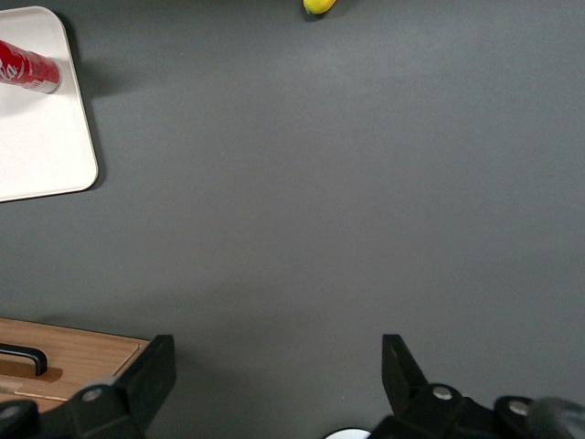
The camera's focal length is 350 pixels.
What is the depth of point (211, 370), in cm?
60.6
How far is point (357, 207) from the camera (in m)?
0.563
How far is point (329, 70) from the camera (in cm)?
52.6
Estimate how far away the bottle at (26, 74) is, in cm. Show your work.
Actual size ≈ 4.9 cm
Edge pixels: (23, 88), (32, 52)
Size in pixels = √((32 - 23)² + (88 - 52)²) = 37 px
Distance = focal length × actual size / size in pixels = 350 × 4.9 / 37 = 46.4 cm
